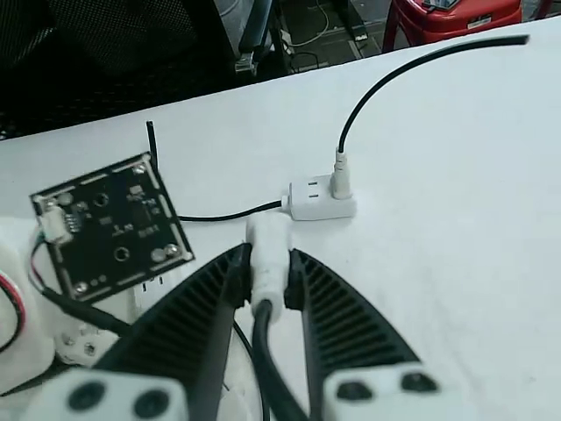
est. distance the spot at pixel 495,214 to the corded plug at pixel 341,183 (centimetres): 11
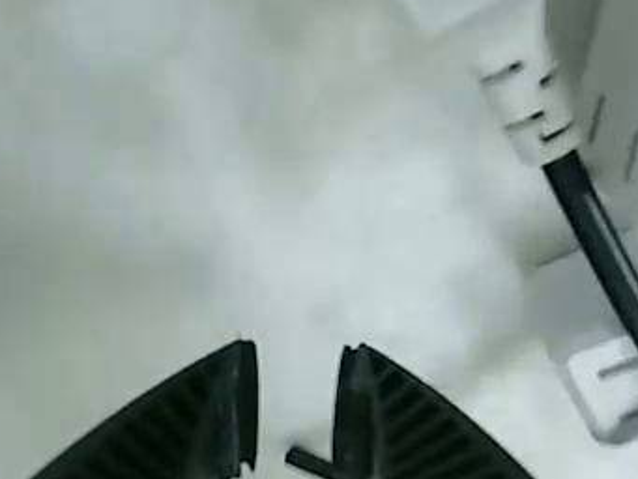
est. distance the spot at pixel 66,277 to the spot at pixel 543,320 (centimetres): 8
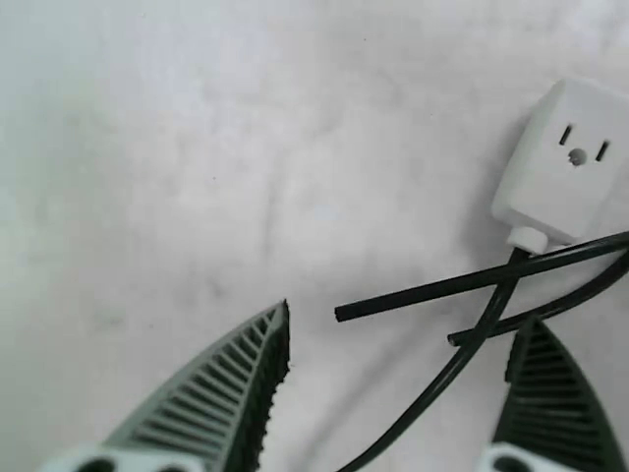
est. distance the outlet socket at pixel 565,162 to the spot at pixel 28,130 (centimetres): 18
